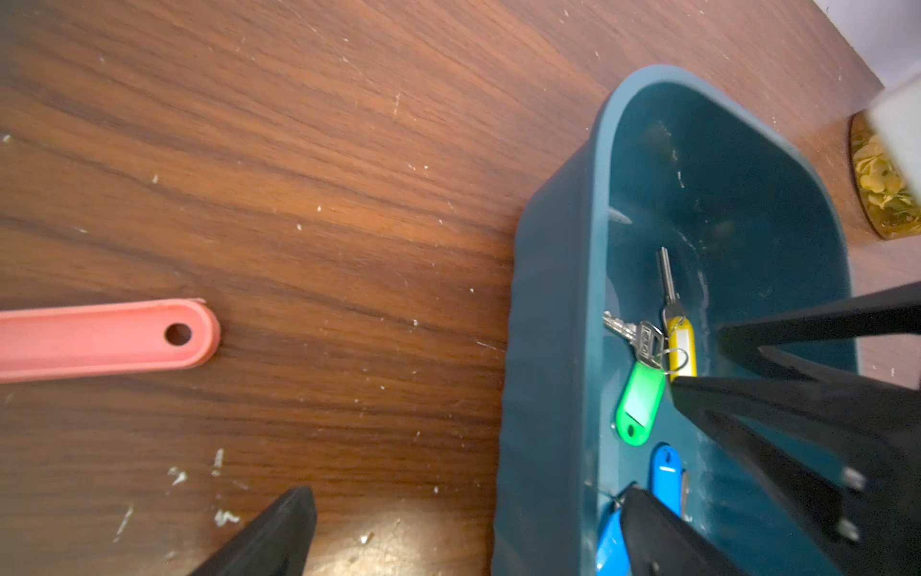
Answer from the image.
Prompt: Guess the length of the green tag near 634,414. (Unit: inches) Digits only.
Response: 1.6

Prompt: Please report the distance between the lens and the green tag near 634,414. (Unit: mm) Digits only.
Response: 169

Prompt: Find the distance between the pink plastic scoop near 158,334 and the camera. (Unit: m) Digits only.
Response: 0.095

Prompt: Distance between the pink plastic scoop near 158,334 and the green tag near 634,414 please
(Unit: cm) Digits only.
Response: 20.0

